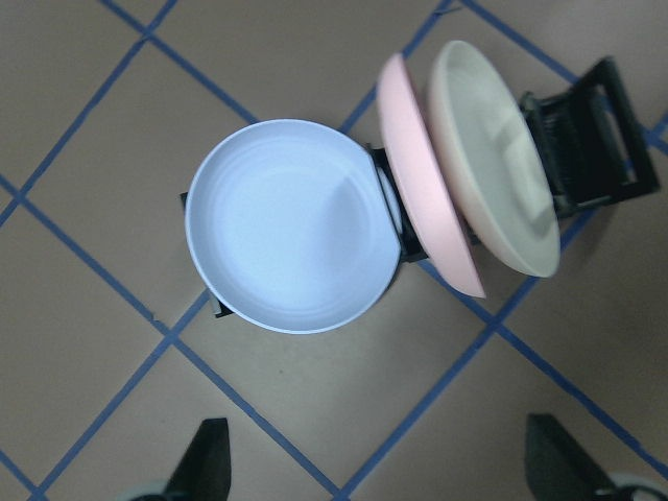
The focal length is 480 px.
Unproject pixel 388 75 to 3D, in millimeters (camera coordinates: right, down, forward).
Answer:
(34, -114, 312)

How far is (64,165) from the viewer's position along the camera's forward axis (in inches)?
21.24

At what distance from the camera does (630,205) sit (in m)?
0.473

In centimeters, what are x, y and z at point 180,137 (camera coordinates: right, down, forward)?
(-17.0, -12.5, 52.6)

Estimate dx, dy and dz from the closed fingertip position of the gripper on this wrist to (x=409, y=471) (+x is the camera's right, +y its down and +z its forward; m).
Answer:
(0.062, 0.166, 0.333)

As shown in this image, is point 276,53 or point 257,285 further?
point 276,53

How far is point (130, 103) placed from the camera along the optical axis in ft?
1.746

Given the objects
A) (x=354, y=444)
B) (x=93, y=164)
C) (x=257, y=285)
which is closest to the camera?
(x=257, y=285)

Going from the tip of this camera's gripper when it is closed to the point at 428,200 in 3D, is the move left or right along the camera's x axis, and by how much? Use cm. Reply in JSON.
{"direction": "right", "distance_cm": 4.4}

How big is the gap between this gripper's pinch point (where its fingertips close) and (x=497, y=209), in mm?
298

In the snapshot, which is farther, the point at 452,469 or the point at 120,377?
the point at 120,377

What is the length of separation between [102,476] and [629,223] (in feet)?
2.003

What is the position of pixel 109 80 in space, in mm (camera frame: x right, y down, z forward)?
(-252, -190, 535)

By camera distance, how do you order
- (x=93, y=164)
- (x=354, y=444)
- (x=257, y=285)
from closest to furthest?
1. (x=257, y=285)
2. (x=354, y=444)
3. (x=93, y=164)

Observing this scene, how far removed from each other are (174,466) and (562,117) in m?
0.535

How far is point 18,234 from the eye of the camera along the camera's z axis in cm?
54.4

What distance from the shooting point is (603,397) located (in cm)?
47.4

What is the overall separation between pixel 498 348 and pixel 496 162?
18.4cm

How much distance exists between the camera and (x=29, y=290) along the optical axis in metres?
0.541

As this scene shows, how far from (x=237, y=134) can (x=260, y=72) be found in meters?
0.115

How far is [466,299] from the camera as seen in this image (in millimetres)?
490

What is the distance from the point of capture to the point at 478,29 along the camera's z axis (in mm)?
492

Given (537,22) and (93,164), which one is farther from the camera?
(93,164)

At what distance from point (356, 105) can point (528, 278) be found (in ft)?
0.815

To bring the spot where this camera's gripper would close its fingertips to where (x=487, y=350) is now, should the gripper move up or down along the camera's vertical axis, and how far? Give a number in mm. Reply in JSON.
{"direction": "down", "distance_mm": 41}

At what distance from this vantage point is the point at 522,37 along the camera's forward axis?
0.487 m

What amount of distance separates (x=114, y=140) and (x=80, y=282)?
0.161 m
